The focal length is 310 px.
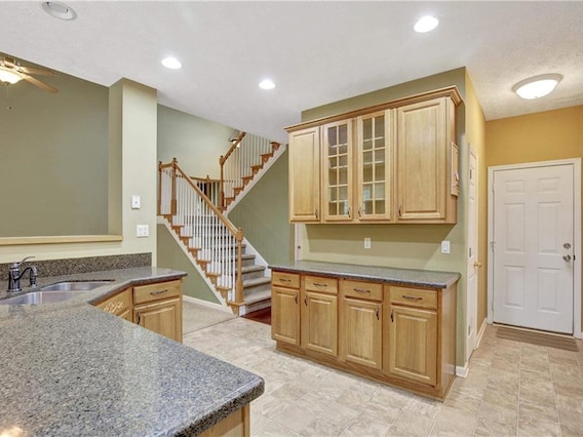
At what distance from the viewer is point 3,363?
0.96 m

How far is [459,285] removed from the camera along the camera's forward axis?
9.21 ft

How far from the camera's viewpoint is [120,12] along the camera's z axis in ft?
6.75

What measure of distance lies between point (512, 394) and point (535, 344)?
1404 millimetres

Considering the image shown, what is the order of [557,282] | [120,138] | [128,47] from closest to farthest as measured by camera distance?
[128,47], [120,138], [557,282]

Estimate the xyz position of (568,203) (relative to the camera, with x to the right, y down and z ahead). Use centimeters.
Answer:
(326, -18, 370)

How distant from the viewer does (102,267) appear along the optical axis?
110 inches

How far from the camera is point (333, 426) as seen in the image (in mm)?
2098

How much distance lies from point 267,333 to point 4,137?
430 cm

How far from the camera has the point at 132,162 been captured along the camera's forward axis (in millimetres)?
3043

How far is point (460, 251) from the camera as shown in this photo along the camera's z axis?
278cm

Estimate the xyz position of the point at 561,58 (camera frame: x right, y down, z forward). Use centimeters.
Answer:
(223, -132, 259)

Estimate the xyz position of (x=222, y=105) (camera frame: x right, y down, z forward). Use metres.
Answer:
(-0.82, -1.34, 3.72)

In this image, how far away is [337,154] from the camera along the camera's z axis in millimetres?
3269

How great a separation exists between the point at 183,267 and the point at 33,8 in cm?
403

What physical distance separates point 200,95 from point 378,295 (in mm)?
2749

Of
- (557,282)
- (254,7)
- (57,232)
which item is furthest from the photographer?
(57,232)

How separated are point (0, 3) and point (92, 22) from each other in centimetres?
51

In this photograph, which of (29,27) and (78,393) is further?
(29,27)

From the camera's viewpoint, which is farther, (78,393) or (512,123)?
(512,123)

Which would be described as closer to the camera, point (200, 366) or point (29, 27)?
point (200, 366)

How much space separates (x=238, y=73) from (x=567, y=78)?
121 inches

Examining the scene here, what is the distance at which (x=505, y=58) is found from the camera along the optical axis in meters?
2.59
